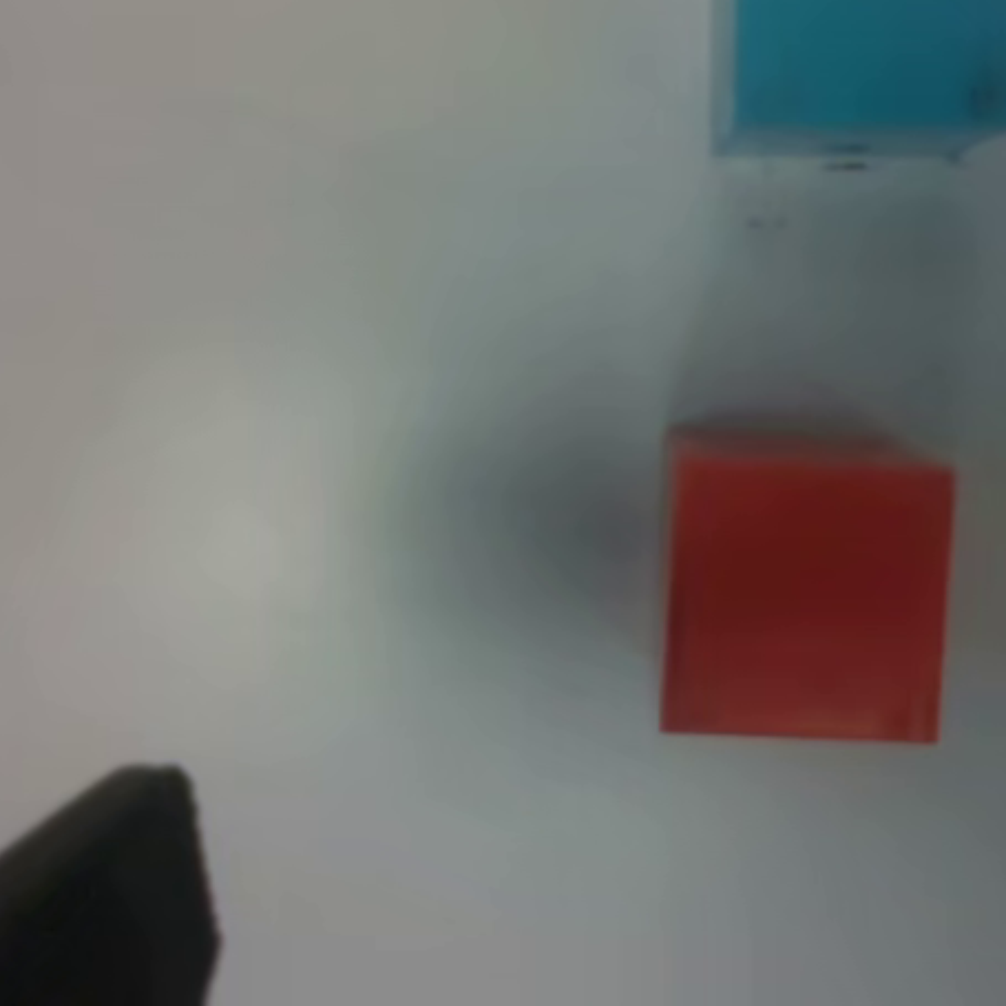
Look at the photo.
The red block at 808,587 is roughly 3.8cm across.
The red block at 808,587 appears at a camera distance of 17.8cm.
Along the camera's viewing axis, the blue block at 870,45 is 17.1cm out.
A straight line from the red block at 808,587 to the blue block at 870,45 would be 7.0cm long.
